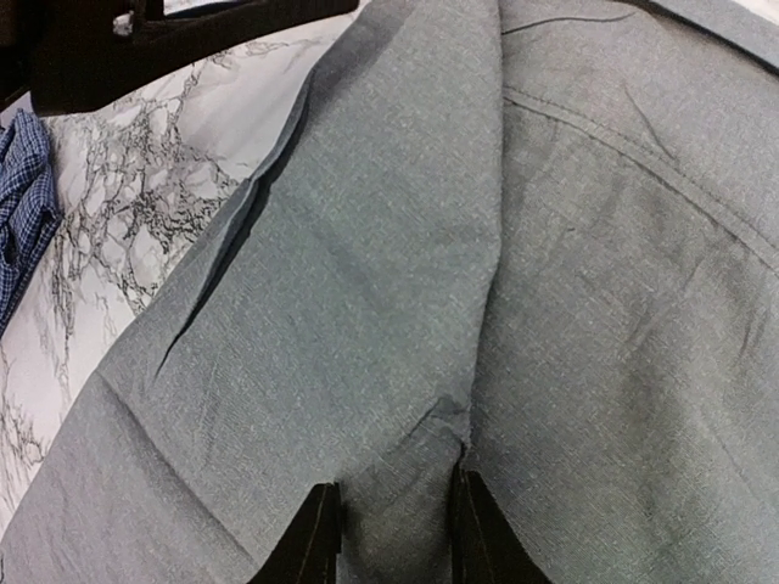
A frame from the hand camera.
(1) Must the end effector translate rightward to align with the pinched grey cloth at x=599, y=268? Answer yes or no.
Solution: Yes.
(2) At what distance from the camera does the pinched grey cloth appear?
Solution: Approximately 11.1 centimeters.
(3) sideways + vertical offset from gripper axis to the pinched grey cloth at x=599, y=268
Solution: Right 6.3 centimeters, then up 4.4 centimeters.
